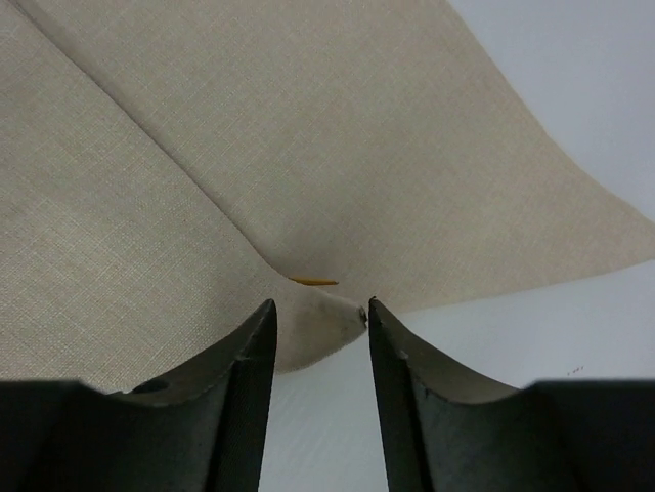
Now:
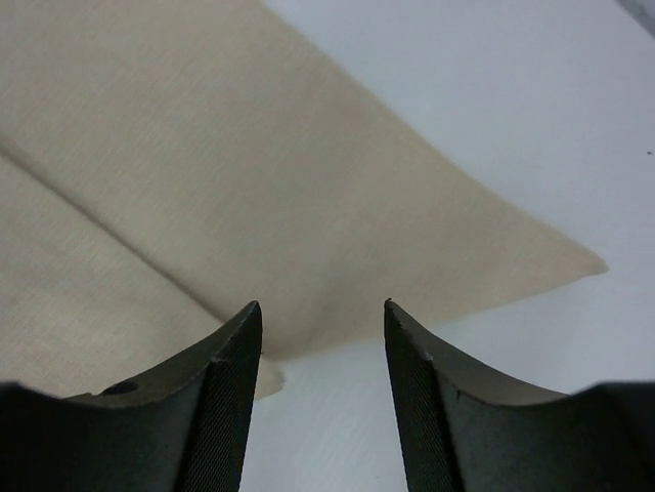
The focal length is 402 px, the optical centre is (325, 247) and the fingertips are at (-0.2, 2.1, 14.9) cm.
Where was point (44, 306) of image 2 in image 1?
[61, 222]
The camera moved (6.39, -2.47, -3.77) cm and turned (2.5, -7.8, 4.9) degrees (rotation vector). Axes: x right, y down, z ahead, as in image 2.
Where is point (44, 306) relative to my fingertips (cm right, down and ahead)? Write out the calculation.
In image 1: (61, 222)
Lens distortion: small
Corrected for the turn = (61, 222) rotated by (-2.5, 7.8, -4.9) degrees = (133, 259)
Disparity in x = 133 - 44 = 89 px
Pixels from centre = 133 - 325 = -192 px
Depth = (focal length · move right - pixels from centre · move ahead) / disparity = (402 · 6.39 - (-192) · (-3.77)) / 89 = (2568.78 - 723.84) / 89 = 1844.94 / 89 = 20.7 cm
Right of the camera ≈ -14.7 cm
Down from the camera ≈ 3.1 cm
Offset = (right, down, depth) - fingertips = (-14.7, 3.1, 20.7) - (-0.2, 2.1, 14.9) = (-14.5, 1.0, 5.8) cm
If I closed now, would that point be between the fingertips? no
